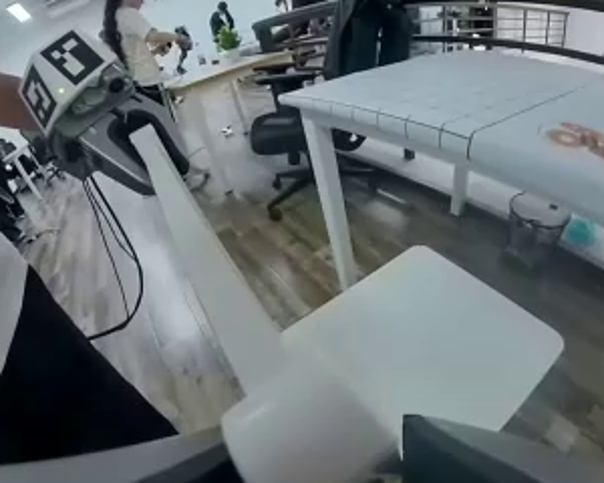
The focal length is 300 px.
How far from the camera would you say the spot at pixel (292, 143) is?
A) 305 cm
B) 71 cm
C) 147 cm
C) 147 cm
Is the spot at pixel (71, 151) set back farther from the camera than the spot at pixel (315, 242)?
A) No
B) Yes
A) No
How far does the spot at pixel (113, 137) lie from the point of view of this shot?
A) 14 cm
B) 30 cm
B) 30 cm
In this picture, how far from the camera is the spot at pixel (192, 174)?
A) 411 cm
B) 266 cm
B) 266 cm
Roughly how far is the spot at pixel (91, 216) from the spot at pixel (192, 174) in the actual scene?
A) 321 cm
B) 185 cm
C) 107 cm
C) 107 cm
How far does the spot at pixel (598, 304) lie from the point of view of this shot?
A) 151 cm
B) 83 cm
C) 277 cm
B) 83 cm
